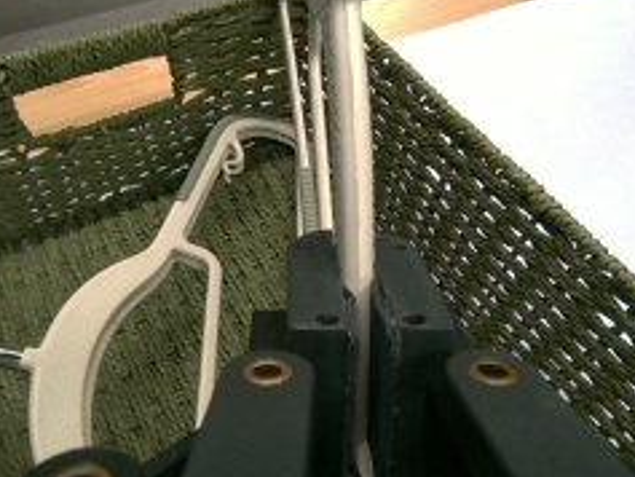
How far does the camera sit from pixel (x=204, y=172)? A rough figure will do. Write numbers in words.
=> thirty-one centimetres
Any idea how far pixel (x=526, y=314) is from pixel (x=215, y=419)? A rough figure will do. Write numbers in words.
=> twenty-four centimetres
how far between pixel (x=526, y=389) and pixel (x=49, y=379)
A rough figure will do. Write numbers in words.
=> nineteen centimetres
Work out how far pixel (x=170, y=237) is from pixel (x=502, y=172). A rough figure will do. Write numbers in words.
=> fifteen centimetres
Estimate the camera's range to pixel (x=502, y=172). A rough figure will do. Write numbers in words.
=> twenty-five centimetres
How much distance separates the camera from pixel (x=526, y=314)? A rough figure will do. Write numbers in words.
=> twenty-seven centimetres
